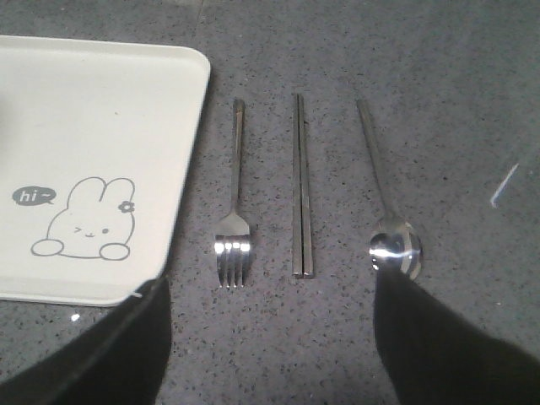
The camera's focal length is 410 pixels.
the point at (203, 157) z-depth ... 34.4cm.
closer to viewer the point at (278, 251) vs the point at (121, 68) ... The point at (278, 251).
measured depth of the point at (217, 158) ... 34.4cm.
estimated depth of the point at (489, 338) ... 8.0cm.
the point at (394, 205)-the point at (202, 126) closer to camera ... The point at (394, 205).
